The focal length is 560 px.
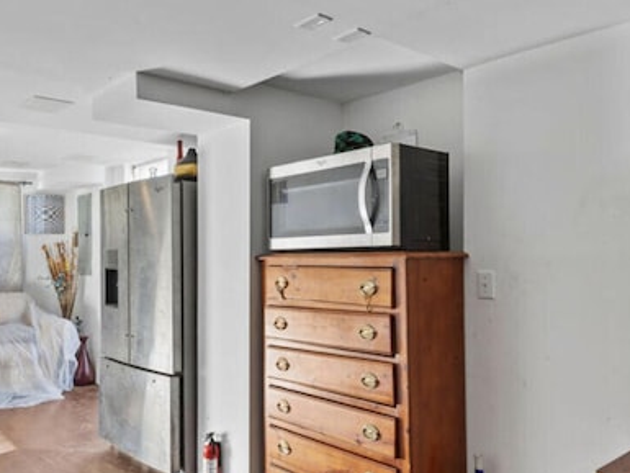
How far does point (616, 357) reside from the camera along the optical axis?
2.13 m

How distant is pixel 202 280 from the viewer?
10.5ft

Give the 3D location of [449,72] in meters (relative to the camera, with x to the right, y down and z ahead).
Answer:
(0.64, -0.79, 2.92)

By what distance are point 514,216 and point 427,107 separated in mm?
878

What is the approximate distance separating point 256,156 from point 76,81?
95 cm

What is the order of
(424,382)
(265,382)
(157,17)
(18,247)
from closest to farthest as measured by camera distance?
(157,17), (424,382), (265,382), (18,247)

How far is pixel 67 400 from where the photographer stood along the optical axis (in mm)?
4996

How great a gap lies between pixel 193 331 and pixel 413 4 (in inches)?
84.4

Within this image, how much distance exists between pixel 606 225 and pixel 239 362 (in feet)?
5.80

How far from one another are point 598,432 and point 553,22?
1.47 metres

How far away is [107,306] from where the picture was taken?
12.4 ft

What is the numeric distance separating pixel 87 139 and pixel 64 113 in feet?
4.80

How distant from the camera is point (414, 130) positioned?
3077 millimetres

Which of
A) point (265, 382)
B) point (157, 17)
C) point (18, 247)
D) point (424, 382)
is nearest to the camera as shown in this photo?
point (157, 17)

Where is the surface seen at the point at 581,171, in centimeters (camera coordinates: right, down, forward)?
(97, -24, 225)

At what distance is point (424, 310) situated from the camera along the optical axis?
2.32m

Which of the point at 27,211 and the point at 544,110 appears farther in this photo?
the point at 27,211

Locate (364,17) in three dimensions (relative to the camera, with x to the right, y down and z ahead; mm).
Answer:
(157, -747, 2011)

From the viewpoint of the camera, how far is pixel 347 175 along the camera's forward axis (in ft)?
8.12

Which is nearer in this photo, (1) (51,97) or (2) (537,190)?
(2) (537,190)

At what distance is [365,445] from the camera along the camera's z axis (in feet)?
7.61

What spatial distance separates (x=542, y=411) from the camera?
2286 mm
